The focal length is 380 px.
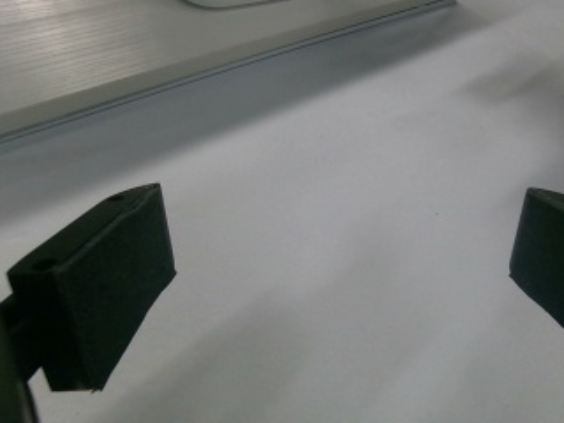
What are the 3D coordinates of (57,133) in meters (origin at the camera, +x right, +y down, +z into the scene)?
(-0.103, -0.036, 0.185)

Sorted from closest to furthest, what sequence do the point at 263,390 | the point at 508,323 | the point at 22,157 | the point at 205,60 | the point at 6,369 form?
1. the point at 6,369
2. the point at 263,390
3. the point at 508,323
4. the point at 22,157
5. the point at 205,60

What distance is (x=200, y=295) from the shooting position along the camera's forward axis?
143mm

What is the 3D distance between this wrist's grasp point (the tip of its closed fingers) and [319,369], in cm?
5.7

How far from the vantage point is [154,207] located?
9.2 cm

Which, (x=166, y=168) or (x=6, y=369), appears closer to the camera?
(x=6, y=369)

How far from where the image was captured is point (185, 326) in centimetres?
13.6

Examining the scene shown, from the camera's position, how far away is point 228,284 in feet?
0.482

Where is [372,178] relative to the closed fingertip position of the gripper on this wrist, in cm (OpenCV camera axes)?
(2.6, -1.8, 7.8)

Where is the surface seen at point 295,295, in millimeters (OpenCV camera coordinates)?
(5, 32, 147)

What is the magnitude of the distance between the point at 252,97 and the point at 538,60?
0.776 feet

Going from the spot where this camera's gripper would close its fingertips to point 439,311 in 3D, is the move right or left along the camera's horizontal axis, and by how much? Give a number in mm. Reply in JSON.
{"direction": "right", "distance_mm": 43}

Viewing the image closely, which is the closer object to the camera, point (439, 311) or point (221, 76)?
point (439, 311)

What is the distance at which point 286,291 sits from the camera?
14.7 centimetres

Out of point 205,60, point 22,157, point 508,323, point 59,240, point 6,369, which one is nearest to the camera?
point 6,369

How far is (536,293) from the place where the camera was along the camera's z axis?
0.084 meters

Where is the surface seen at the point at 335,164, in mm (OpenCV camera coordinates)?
(27, -24, 192)

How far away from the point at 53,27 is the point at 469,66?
262 mm

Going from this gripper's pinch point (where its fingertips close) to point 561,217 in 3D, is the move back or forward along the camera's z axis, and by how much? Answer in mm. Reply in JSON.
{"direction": "back", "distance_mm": 34}

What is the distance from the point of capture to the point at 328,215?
0.171 m

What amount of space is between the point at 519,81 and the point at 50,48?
0.963ft

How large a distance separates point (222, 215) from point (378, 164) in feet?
0.278

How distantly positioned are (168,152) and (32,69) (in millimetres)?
73

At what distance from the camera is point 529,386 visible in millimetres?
132

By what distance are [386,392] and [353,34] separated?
0.239m

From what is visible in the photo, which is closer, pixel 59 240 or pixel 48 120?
pixel 59 240

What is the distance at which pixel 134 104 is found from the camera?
20.2cm
